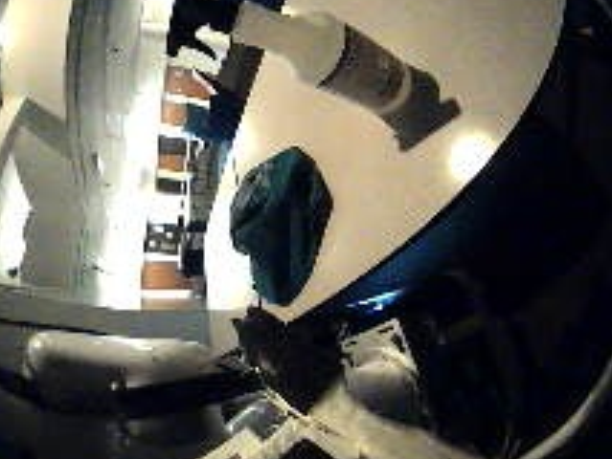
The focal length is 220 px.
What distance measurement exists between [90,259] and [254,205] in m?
3.85

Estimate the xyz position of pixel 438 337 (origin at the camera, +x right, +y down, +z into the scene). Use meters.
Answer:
(0.401, 0.325, 0.570)

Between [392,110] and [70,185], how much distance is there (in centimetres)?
388.5

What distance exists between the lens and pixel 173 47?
0.14 m

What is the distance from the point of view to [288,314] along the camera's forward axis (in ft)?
1.50

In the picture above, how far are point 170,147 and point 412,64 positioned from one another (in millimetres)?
5765

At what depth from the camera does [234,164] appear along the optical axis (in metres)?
0.92

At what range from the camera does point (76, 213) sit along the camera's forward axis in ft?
6.81

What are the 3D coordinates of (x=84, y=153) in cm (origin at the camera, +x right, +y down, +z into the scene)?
(-339.9, -110.7, 211.1)

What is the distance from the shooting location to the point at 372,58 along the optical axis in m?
0.18

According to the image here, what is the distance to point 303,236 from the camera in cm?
39.2

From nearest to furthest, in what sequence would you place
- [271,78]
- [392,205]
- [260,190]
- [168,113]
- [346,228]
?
[392,205]
[346,228]
[260,190]
[271,78]
[168,113]

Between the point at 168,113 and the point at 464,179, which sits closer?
the point at 464,179

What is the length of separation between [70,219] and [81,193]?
47.3 cm

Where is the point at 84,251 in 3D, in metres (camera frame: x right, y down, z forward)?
(-3.353, 0.459, 2.262)

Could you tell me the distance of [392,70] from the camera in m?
0.20

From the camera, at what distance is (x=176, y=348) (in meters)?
0.17

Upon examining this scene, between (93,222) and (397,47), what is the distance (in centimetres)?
418.3

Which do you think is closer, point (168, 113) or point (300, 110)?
point (300, 110)

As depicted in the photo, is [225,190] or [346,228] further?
[225,190]

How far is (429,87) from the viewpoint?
208 millimetres

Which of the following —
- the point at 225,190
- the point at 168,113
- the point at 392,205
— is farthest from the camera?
the point at 168,113

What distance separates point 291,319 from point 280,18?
1.613ft
